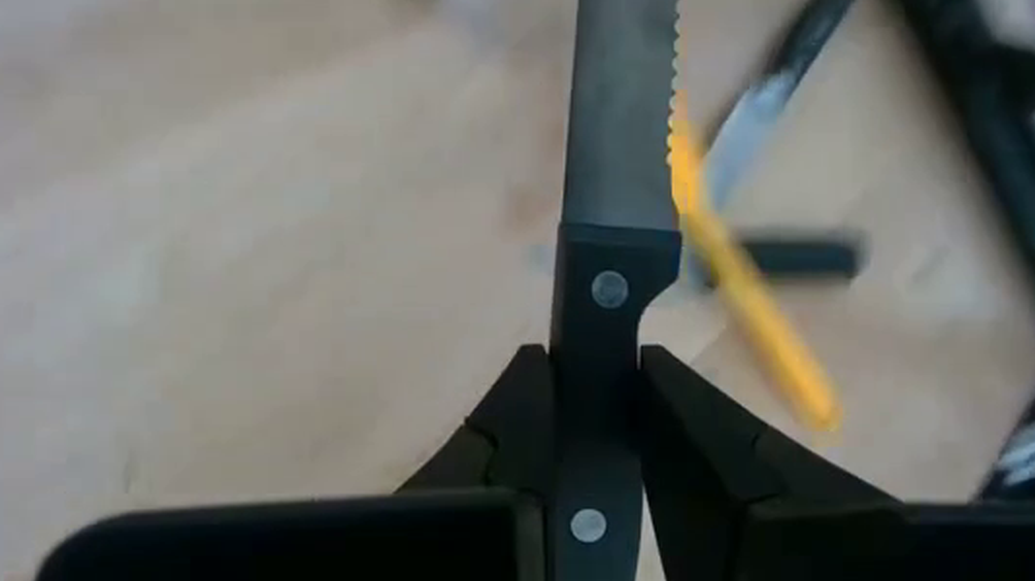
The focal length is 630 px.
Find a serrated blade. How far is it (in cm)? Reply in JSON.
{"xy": [616, 191], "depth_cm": 9.8}
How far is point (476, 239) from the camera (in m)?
0.250
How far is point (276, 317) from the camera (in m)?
0.214
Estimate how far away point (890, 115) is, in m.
0.378
